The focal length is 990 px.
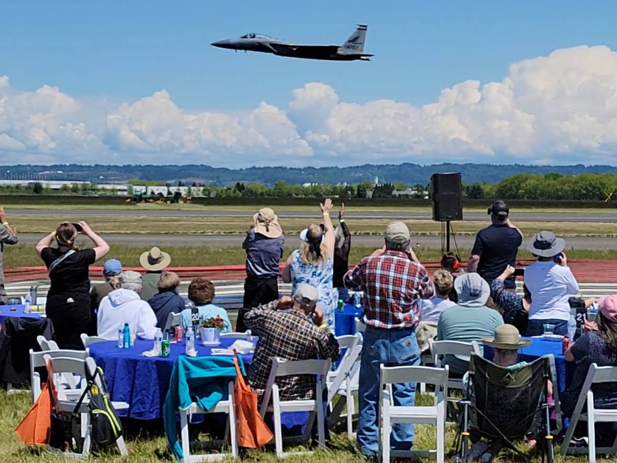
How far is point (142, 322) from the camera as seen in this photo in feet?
30.9

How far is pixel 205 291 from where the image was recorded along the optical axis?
32.6ft

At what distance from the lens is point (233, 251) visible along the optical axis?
3241 cm

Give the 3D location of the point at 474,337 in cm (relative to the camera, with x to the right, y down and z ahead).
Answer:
(145, 93, 875)

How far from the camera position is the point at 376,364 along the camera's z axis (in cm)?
792

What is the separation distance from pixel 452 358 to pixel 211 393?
85.4 inches

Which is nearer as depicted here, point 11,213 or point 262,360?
point 262,360

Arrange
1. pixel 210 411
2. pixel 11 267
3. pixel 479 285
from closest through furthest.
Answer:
pixel 210 411 → pixel 479 285 → pixel 11 267

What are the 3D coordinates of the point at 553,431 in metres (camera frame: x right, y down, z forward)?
(1.92, 1.57, 7.90)

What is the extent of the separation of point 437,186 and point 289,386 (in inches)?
457

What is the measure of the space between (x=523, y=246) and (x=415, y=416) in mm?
28353

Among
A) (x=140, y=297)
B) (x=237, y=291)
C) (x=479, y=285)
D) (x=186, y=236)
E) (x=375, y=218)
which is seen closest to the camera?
(x=479, y=285)

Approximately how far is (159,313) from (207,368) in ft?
9.34

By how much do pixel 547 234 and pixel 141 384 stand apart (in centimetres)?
466

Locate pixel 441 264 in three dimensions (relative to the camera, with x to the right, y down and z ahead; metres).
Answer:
(1.87, 0.47, 13.99)

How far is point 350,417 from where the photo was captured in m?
8.81

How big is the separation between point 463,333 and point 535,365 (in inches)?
59.7

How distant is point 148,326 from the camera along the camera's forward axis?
9.39 meters

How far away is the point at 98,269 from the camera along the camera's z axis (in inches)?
866

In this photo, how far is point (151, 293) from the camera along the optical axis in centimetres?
1195

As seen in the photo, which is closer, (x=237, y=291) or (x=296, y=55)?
(x=237, y=291)

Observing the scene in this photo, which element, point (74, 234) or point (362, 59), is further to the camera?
point (362, 59)

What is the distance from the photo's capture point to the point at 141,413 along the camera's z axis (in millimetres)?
8195
